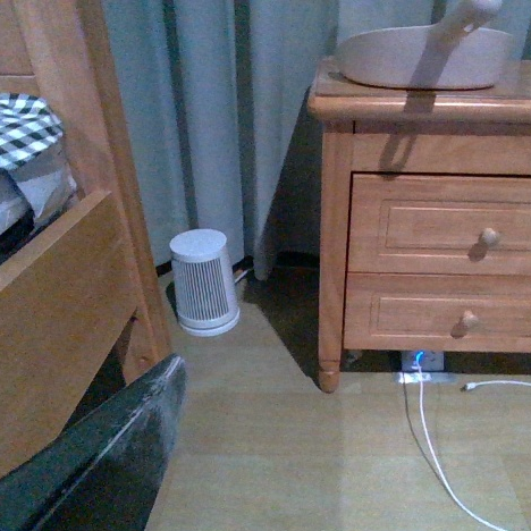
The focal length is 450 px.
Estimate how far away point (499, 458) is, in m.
0.693
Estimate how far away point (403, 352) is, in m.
0.866
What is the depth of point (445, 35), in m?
0.486
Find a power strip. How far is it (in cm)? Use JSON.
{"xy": [420, 371], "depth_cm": 82.1}
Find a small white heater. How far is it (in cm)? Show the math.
Pixel: (202, 283)
Endpoints: (194, 229), (212, 334)
Size in the image = √((212 - 194)² + (334 - 229)²) = 107 px
Real size ≈ 22.9 cm
Distance = focal length × real size / size in the image = 450 × 22.9 / 107 = 96.3 cm
